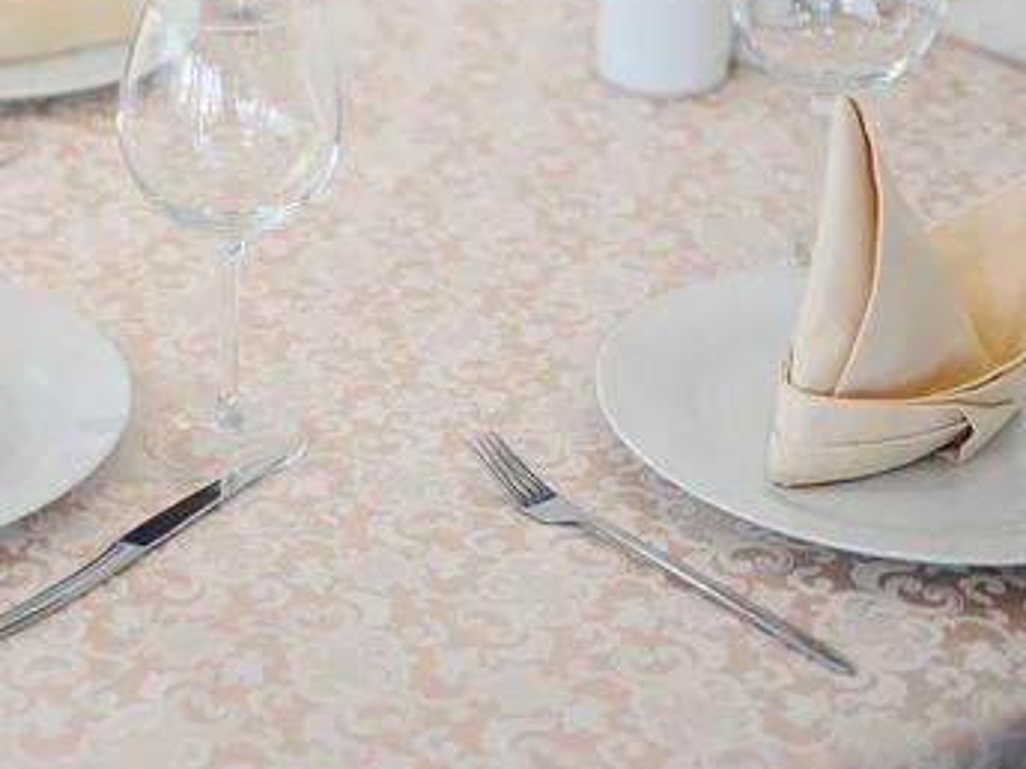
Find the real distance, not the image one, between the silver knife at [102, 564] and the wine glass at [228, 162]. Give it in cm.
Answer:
I get 17.9 centimeters.
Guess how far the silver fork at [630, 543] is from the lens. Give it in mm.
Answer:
Roughly 1314 millimeters.
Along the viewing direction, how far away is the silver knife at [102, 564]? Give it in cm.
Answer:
About 130.6 centimeters from the camera.
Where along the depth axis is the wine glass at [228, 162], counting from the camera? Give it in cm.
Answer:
133.0 centimeters.
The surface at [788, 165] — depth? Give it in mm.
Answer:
The camera is 1692 millimeters from the surface at [788, 165].
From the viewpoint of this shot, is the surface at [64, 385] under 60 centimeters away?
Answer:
no
